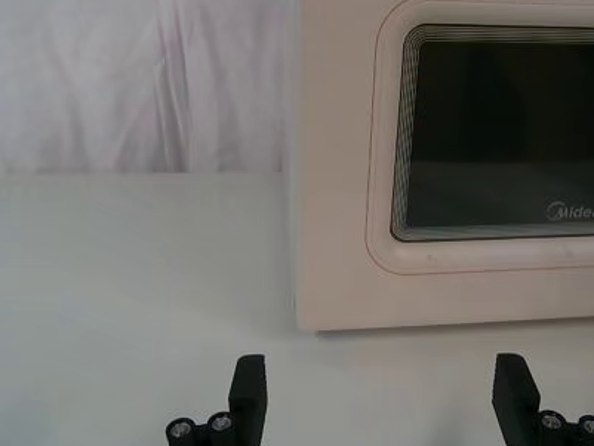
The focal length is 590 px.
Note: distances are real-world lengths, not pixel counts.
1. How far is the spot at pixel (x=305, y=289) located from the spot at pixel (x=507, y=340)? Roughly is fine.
~5 inches
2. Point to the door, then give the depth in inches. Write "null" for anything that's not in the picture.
(x=535, y=135), 13 inches
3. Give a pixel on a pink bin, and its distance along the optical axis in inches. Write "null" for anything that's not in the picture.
null
